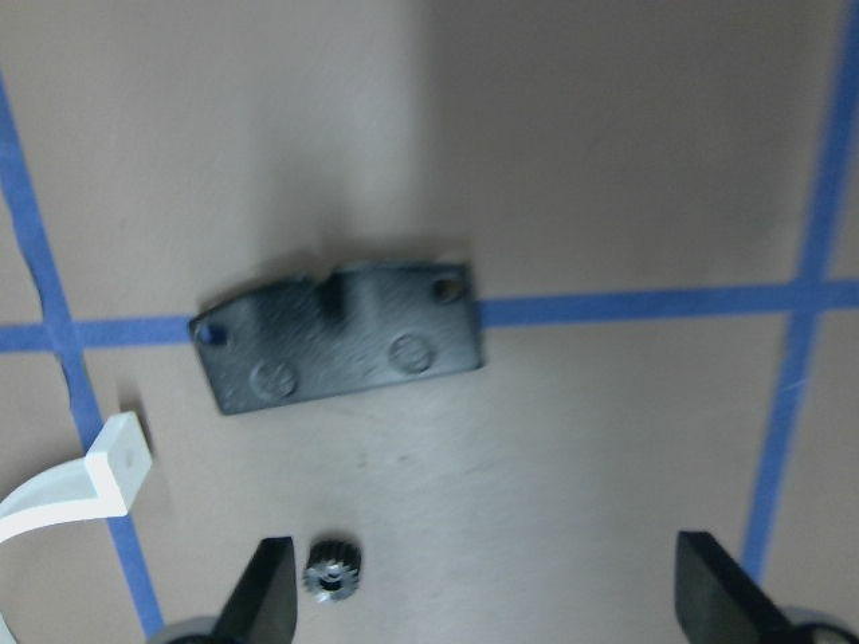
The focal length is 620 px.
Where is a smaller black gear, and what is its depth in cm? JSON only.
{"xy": [332, 570], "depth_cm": 26.3}
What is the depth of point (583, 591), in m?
0.268
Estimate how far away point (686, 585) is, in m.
0.139
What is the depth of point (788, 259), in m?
0.217
